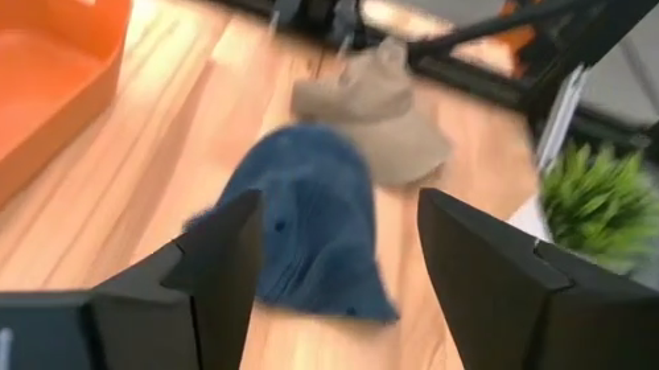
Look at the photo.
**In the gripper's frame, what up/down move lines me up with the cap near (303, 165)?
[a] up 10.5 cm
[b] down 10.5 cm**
[b] down 10.5 cm

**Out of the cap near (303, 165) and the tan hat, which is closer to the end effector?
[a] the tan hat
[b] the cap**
[b] the cap

